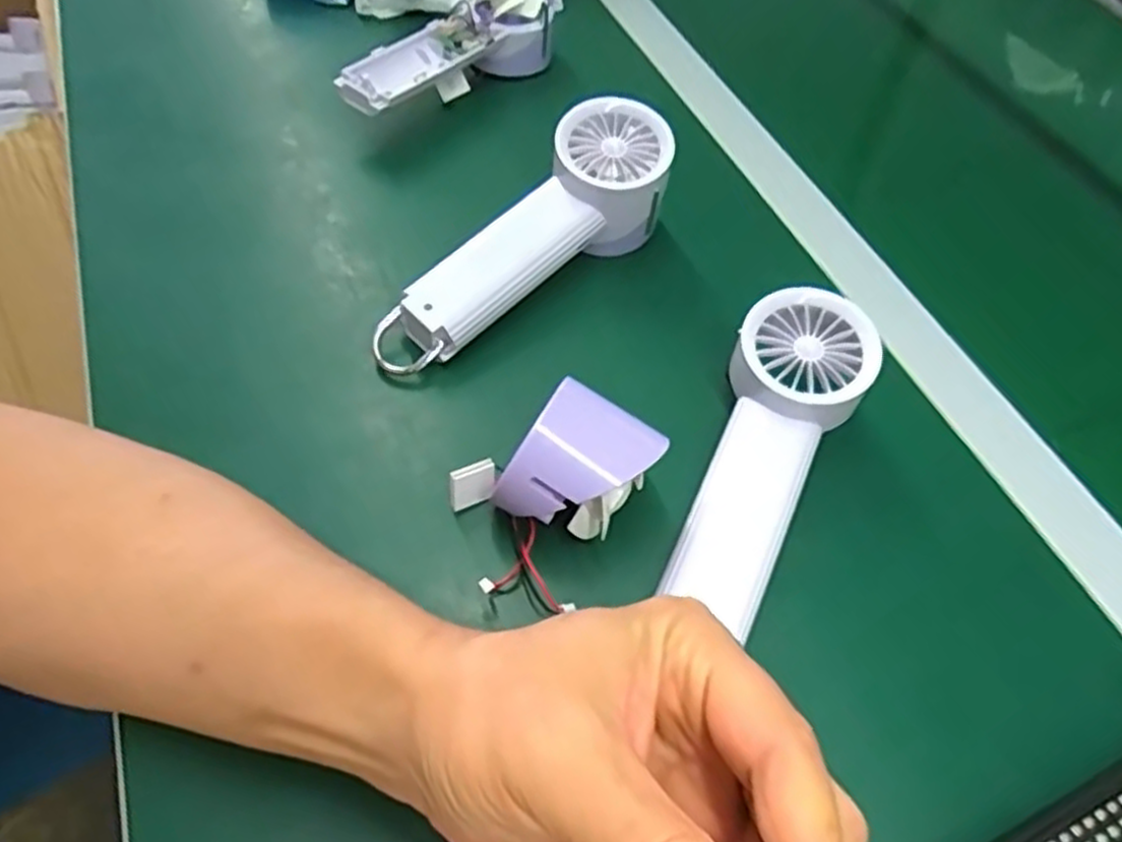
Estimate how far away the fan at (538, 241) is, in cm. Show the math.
Edges: (647, 104), (399, 375)
True size ~ 19.2 cm
Apparent size = sqrt((647 - 399)**2 + (375 - 104)**2) = 367 px
Focal length ~ 770 px
Depth = focal length * true size / apparent size = 770 * 19.2 / 367 = 40.3 cm
